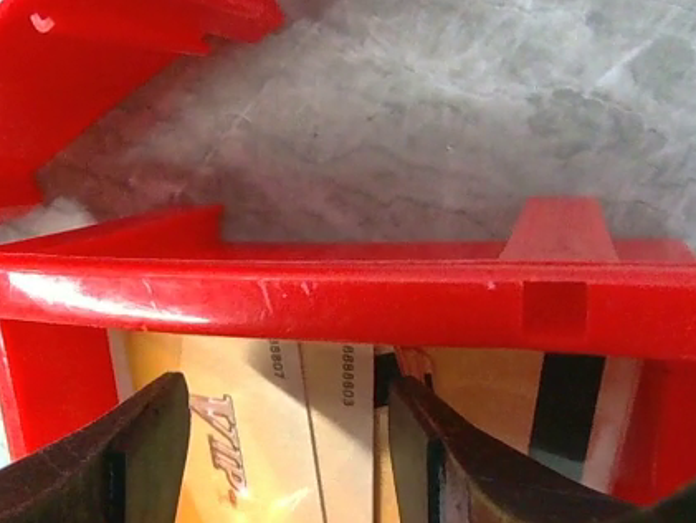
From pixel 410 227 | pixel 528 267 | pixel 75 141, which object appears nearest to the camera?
pixel 528 267

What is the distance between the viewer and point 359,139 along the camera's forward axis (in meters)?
0.159

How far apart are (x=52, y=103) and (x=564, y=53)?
11.3 cm

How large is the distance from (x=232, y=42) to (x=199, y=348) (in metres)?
0.077

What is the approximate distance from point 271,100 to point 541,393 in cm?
9.7

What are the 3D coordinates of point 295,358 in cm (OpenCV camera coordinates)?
(-1.3, 2.3, 15.4)

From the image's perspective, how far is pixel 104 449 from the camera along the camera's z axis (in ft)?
0.299

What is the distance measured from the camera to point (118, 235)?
136mm

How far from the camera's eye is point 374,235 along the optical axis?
0.163 m

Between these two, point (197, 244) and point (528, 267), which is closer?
point (528, 267)

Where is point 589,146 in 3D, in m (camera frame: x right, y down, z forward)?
(0.052, -0.025, 0.145)

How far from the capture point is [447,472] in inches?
3.72

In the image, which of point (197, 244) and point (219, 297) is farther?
point (197, 244)

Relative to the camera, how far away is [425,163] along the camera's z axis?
0.156 meters

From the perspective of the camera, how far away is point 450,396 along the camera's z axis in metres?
0.162

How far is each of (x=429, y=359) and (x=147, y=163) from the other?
92 mm

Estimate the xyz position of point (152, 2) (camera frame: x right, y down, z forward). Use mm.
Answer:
(-34, -45, 114)

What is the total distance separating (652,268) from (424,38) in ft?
0.299

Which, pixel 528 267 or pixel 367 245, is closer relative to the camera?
pixel 528 267

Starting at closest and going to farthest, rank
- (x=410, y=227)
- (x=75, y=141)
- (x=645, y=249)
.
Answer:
(x=645, y=249) → (x=410, y=227) → (x=75, y=141)

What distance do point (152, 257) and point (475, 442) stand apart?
3.30 inches

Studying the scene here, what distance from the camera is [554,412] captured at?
0.157m

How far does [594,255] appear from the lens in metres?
0.098
